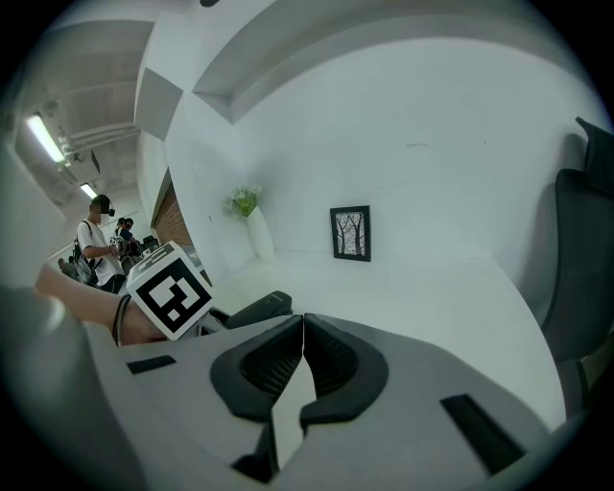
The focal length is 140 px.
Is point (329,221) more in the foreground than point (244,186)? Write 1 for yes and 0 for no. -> 1
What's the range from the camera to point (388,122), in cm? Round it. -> 25 cm
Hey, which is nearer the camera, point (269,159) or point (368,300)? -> Point (368,300)
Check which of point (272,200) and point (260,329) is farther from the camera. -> Point (272,200)
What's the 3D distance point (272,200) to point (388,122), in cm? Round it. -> 43 cm
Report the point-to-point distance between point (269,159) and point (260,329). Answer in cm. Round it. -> 51 cm
